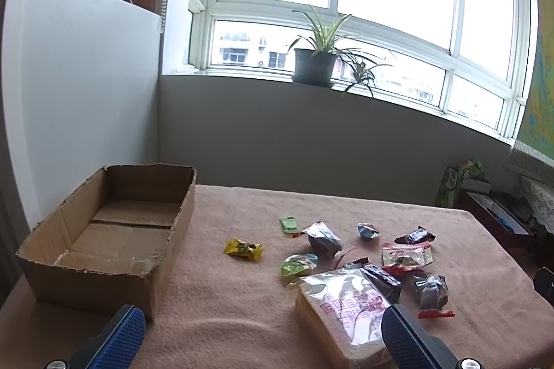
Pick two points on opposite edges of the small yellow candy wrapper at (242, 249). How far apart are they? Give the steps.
Actual size ≈ 5.1 cm
Endpoints: (225, 245), (262, 254)
Size in the image = √((262 - 225)² + (254 - 245)²) = 38 px
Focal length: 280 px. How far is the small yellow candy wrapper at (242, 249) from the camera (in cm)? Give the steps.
Distance from the camera = focal length · actual size / size in the image = 280 · 5.1 / 38 = 37.6 cm
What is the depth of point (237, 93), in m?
0.821
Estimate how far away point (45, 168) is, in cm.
32.1
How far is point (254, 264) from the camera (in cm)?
35.1
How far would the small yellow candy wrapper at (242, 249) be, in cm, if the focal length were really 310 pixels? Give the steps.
Distance from the camera = focal length · actual size / size in the image = 310 · 5.1 / 38 = 41.6 cm
